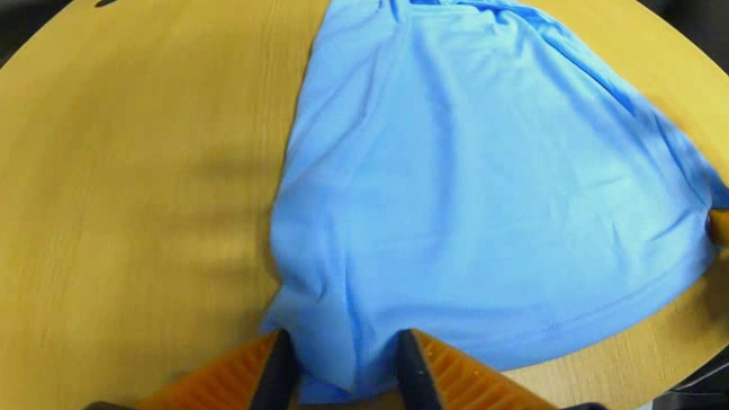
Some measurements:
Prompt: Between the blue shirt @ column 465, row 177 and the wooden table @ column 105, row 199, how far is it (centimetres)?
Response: 22.1 cm

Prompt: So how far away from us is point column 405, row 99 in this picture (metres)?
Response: 0.232 m

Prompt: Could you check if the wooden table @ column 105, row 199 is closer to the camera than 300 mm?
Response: yes

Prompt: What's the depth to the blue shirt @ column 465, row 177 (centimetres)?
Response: 19.5 cm

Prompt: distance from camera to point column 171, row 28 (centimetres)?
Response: 31.2 cm

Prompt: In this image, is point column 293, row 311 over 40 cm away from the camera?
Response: no

